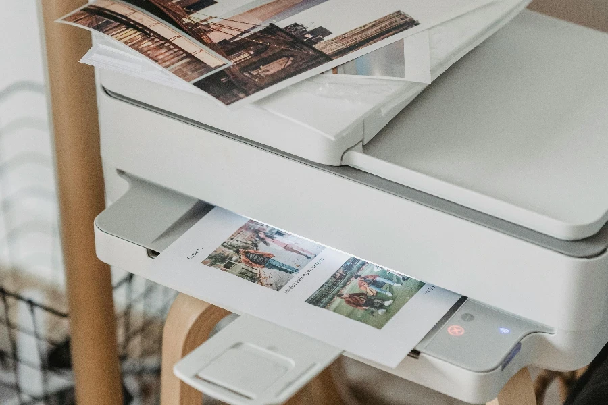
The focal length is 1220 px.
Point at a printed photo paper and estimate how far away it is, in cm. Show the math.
Pixel: (301, 285)
Edges: (169, 248), (434, 323)
Size in pixels = √((434 − 169)² + (323 − 248)²) = 275 px
Physical size ≈ 20.5 cm
Distance = focal length × physical size ÷ size in pixels = 1220 × 20.5 ÷ 275 = 90.9 cm
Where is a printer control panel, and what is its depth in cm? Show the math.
Pixel: (479, 337)
Edges: (416, 346), (550, 329)
Size in pixels = √((550 − 416)² + (346 − 329)²) = 135 px
Physical size ≈ 9.5 cm
Distance = focal length × physical size ÷ size in pixels = 1220 × 9.5 ÷ 135 = 85.9 cm
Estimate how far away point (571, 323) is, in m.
0.85
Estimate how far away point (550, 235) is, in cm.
83.6
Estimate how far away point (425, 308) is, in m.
0.89
